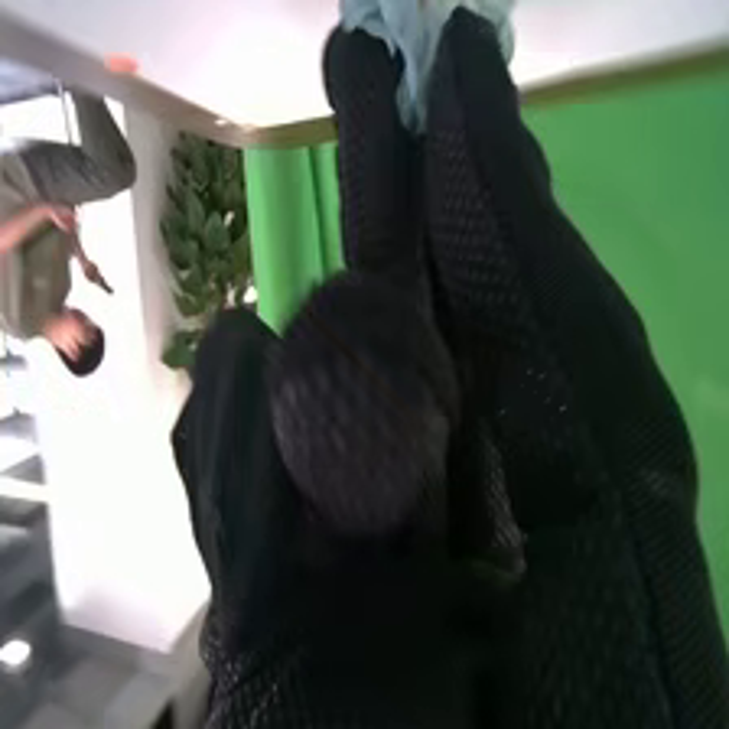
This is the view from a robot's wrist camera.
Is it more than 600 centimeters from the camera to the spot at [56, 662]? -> No
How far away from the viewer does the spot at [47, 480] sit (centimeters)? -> Roughly 276.7 centimeters from the viewpoint.
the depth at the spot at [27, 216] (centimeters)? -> Close to 174.8 centimeters.
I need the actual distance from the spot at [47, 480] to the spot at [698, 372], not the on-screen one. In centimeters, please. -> That's roughly 379.3 centimeters.
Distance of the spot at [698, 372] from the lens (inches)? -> The spot at [698, 372] sits about 36.7 inches away.
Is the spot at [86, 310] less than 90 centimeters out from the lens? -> No
